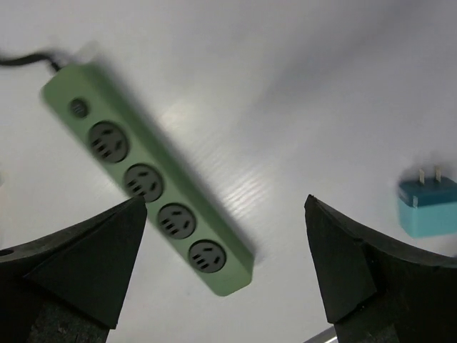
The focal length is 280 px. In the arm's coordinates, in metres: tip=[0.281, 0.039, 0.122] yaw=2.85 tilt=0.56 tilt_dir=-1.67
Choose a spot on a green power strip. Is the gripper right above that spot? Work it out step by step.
Green power strip: pixel (80, 94)
Going straight down, the gripper lands at: (245, 150)
Error right in the image: about -0.131 m
Error up in the image: about 0.053 m
Image right, in the arm's axes = (cos(yaw), sin(yaw)) = (cos(2.85), sin(2.85)) = (-0.958, 0.287)
Image up, in the arm's axes = (-sin(yaw), cos(yaw)) = (-0.287, -0.958)
Move = error right * image right + error up * image up = -0.131 * (-0.958, 0.287) + 0.053 * (-0.287, -0.958) = (0.110, -0.088) m
Target = tip + move = (0.281, 0.039) + (0.110, -0.088) = (0.391, -0.049) m
Length of the move = sqrt(0.110^2 + (-0.088)^2) = 0.141 m
Lined up (within 0.02 m)? 0.141 >= 0.02, so no
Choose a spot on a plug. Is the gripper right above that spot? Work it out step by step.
Plug: pixel (427, 199)
Going straight down, the gripper lands at: (245, 150)
Error right in the image: about 0.154 m
Error up in the image: about -0.033 m
Image right, in the arm's axes = (cos(yaw), sin(yaw)) = (cos(2.85), sin(2.85)) = (-0.958, 0.287)
Image up, in the arm's axes = (-sin(yaw), cos(yaw)) = (-0.287, -0.958)
Move = error right * image right + error up * image up = 0.154 * (-0.958, 0.287) + (-0.033) * (-0.287, -0.958) = (-0.138, 0.076) m
Target = tip + move = (0.281, 0.039) + (-0.138, 0.076) = (0.143, 0.115) m
Length of the move = sqrt((-0.138)^2 + 0.076^2) = 0.158 m
Lined up (within 0.02 m)? 0.158 >= 0.02, so no
